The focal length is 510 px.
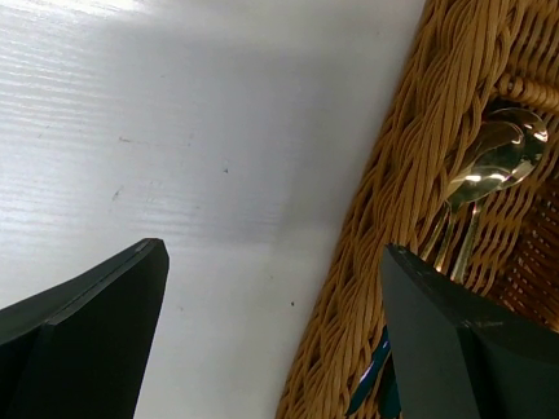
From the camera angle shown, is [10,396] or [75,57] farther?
[75,57]

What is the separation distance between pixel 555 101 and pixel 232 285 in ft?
0.55

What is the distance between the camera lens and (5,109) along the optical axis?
0.672 ft

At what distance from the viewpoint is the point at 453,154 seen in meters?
0.18

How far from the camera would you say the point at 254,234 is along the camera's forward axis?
25.1 centimetres

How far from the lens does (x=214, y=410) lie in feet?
0.97

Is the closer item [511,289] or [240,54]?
[240,54]

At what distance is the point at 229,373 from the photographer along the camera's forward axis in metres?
0.29

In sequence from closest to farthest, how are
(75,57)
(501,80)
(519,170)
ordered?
(501,80), (75,57), (519,170)

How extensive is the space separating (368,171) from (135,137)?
10.8 centimetres

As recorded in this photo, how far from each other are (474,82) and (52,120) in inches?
6.51

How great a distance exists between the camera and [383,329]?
0.723ft

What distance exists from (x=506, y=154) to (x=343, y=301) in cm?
9.9

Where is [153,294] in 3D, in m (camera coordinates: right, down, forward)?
(-0.035, 0.023, 0.141)

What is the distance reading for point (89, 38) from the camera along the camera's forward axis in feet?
0.65

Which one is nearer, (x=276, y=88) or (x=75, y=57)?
(x=75, y=57)

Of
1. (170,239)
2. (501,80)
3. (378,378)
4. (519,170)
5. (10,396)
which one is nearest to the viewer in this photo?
(10,396)

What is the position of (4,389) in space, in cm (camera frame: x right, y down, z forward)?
(-3.7, 2.4, 6.9)

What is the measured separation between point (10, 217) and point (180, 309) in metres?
0.09

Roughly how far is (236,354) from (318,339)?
49 mm

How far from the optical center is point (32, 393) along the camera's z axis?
0.08m

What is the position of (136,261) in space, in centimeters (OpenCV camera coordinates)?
(-3.5, 1.3, 12.5)

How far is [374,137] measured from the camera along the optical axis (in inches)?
9.44
